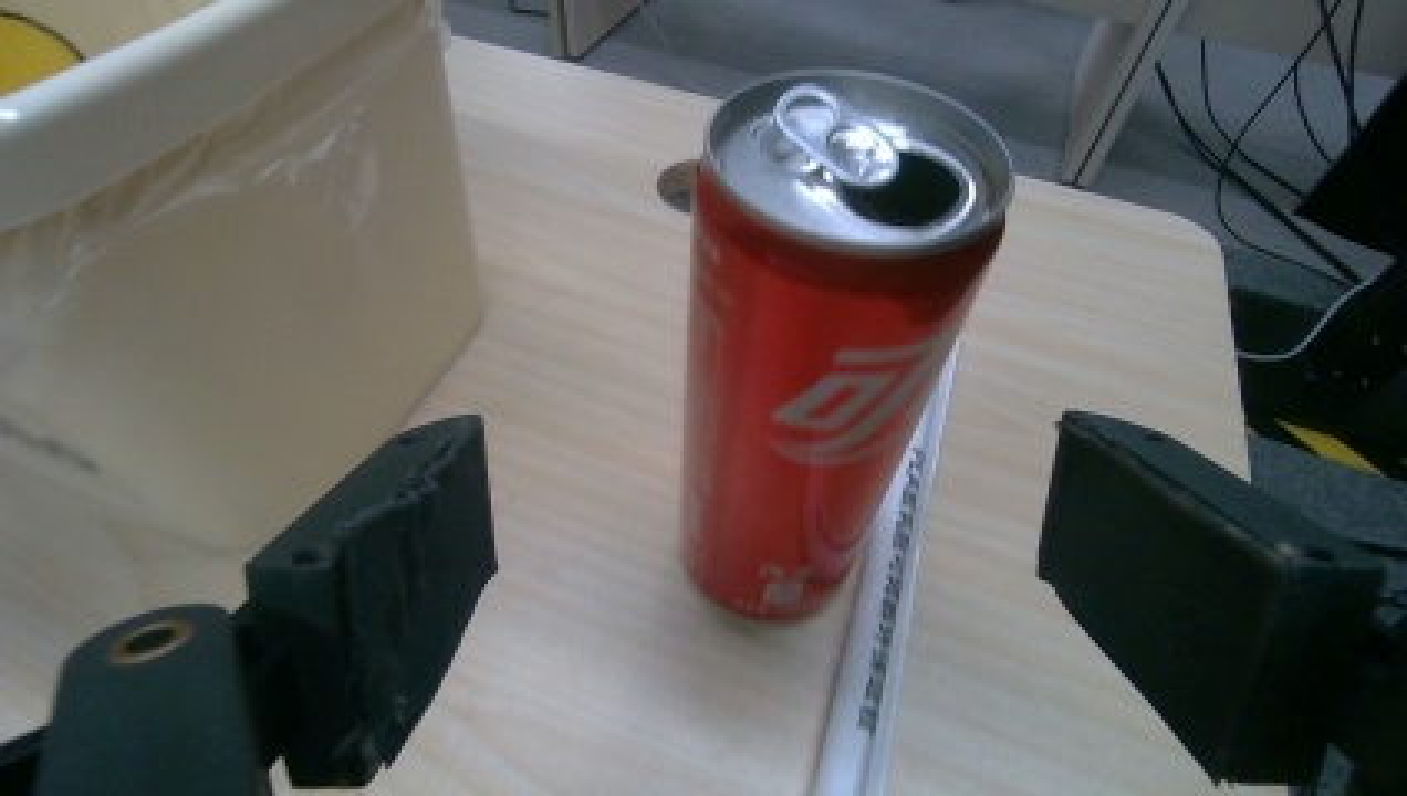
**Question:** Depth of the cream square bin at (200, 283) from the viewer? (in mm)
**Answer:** ~164 mm.

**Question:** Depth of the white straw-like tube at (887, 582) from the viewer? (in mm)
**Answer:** ~225 mm.

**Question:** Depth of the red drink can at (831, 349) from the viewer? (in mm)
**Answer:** ~131 mm.

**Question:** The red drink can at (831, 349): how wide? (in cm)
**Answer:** ~5.2 cm.

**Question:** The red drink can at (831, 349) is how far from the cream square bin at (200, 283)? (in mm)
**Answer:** ~143 mm.

